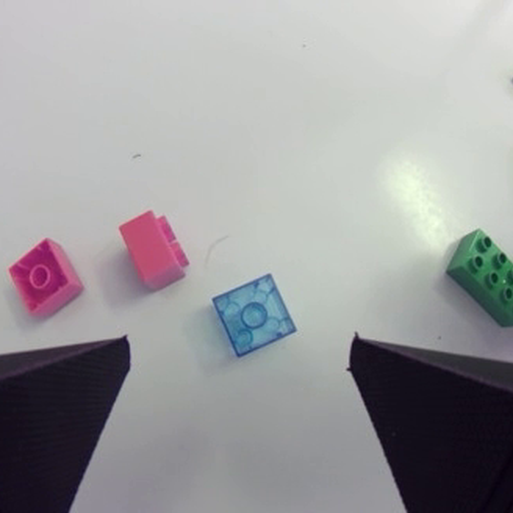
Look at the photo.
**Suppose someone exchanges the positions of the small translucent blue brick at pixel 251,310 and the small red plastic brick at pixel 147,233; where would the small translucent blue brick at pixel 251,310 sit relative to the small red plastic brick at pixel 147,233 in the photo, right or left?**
Left.

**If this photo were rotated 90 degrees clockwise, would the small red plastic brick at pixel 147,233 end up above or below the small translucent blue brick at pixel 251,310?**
Above.

